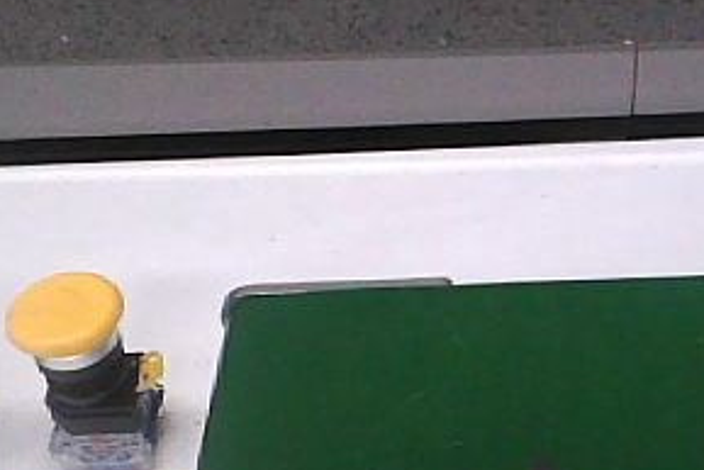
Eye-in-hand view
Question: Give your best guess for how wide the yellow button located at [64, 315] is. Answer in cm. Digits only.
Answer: 3.6

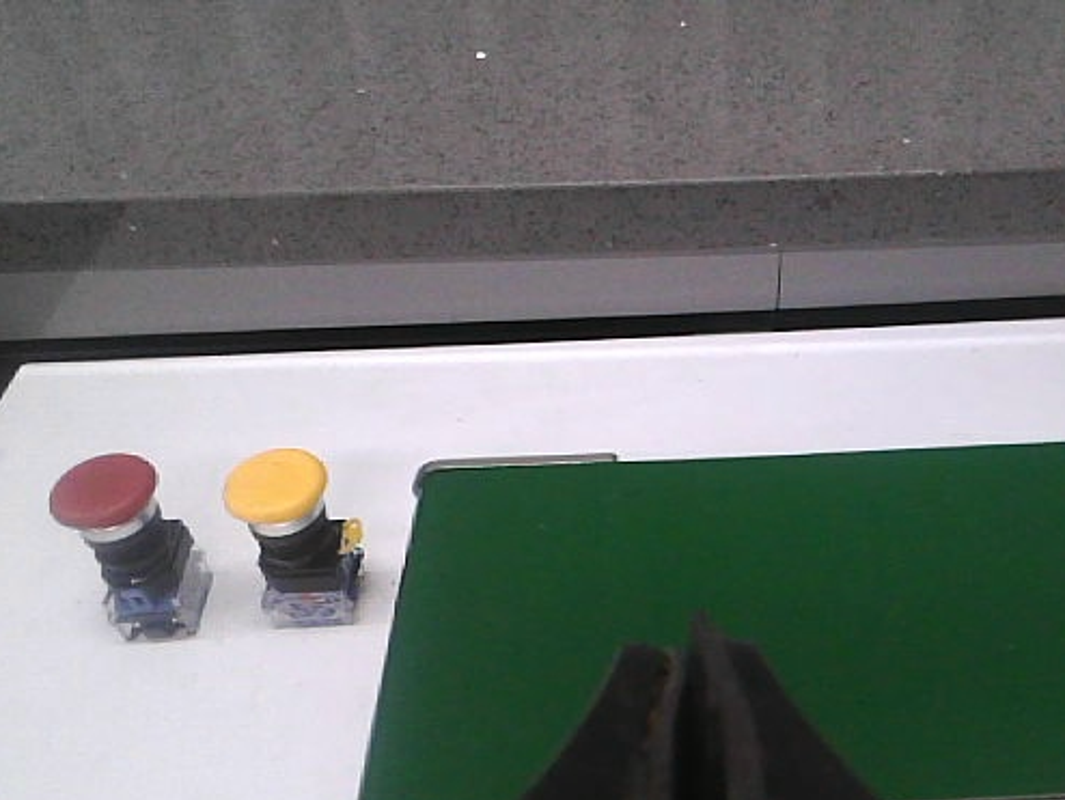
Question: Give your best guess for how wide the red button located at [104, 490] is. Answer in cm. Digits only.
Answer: 3.7

